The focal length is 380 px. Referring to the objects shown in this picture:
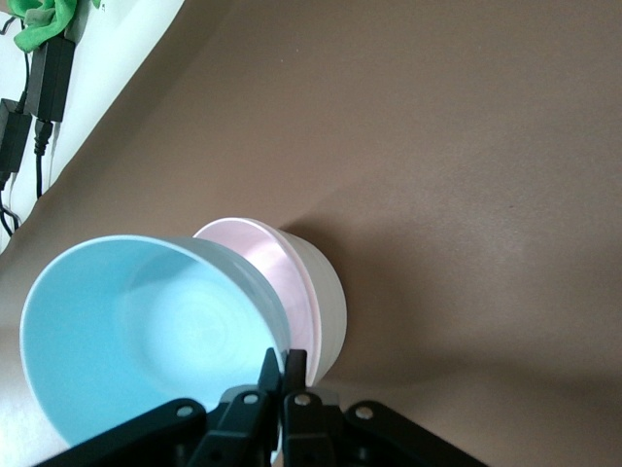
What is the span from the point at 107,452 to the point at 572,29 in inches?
9.29

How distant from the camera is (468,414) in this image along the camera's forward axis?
192mm

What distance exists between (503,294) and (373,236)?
0.077m

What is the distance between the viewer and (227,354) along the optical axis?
7.69 inches

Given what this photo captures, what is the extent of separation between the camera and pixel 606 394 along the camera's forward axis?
6.24 inches

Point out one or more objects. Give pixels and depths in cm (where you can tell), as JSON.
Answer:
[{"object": "pink bowl", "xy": [268, 258]}, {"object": "white bowl", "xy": [328, 291], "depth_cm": 22.0}]

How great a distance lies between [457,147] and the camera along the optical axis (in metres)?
0.199

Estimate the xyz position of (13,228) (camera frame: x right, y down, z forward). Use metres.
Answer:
(-0.487, -0.011, 0.603)

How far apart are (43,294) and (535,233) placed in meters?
0.220

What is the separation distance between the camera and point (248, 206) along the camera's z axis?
293 mm

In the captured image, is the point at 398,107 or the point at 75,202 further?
the point at 75,202

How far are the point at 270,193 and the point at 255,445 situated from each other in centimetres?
20.3

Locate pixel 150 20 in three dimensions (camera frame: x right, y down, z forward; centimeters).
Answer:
(-16.9, -22.1, 38.4)

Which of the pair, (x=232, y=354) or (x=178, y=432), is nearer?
(x=178, y=432)

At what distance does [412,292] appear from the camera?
0.212 meters

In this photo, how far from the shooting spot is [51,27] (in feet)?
1.591

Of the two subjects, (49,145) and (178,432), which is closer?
(178,432)

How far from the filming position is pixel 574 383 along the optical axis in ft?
0.542
